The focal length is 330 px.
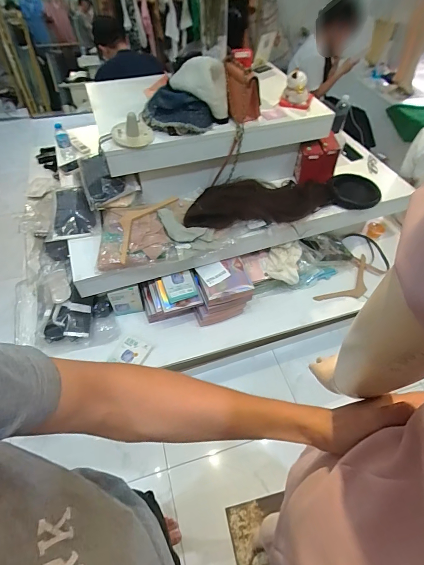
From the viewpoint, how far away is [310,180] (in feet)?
4.327

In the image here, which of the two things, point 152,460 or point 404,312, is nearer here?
point 404,312

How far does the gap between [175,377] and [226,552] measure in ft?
3.716

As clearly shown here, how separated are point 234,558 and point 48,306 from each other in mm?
1135

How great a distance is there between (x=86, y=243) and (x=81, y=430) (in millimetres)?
989

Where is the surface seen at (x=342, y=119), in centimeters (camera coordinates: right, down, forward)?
(54.5, -68.2, 133.6)

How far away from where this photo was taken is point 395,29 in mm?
1718

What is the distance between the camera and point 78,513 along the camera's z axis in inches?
13.28

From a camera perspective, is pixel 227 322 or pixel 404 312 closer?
pixel 404 312

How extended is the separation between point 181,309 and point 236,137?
0.676 meters

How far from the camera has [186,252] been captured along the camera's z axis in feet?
3.707

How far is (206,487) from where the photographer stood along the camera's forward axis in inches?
49.98

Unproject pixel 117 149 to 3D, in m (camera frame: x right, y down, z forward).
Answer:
(-0.327, -0.461, 1.119)

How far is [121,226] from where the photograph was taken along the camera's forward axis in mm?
1182

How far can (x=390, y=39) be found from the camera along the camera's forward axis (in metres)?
1.766

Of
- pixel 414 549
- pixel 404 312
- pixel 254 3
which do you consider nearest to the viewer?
pixel 404 312

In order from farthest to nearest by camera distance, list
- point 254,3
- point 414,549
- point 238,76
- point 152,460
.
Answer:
point 254,3 > point 152,460 > point 238,76 > point 414,549

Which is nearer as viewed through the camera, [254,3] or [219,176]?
[219,176]

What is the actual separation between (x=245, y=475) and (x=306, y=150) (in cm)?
126.5

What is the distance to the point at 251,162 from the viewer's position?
123.4cm

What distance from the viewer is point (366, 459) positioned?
304 millimetres

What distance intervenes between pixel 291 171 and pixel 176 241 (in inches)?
22.19

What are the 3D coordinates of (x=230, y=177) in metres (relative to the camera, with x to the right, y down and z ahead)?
(0.074, -0.416, 1.277)
